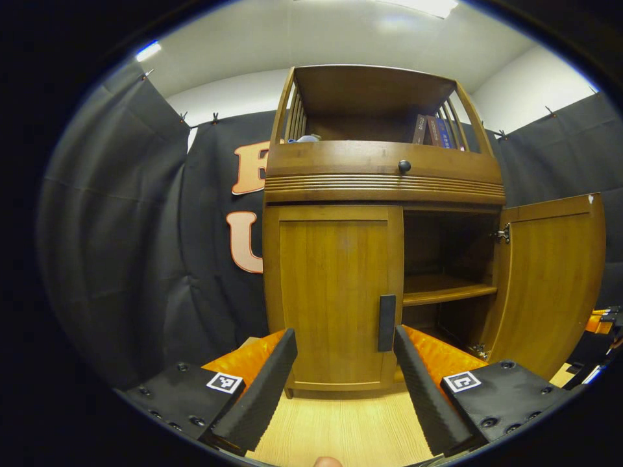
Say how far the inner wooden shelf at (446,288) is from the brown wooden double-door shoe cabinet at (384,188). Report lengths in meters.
0.333
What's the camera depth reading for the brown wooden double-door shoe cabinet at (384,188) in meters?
0.380
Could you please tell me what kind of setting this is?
An indoor room with black curtains
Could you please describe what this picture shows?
A black and orange gripper faces a brown wooden cabinet whose right door is open and left door is closed, with dark curtains hanging behind it.
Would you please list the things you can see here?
I can see a wooden cabinet, some books, large letters on a black curtain, ceiling lights, a light wooden floor and the two jaws of a gripper.
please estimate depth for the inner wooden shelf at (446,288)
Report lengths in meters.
0.429
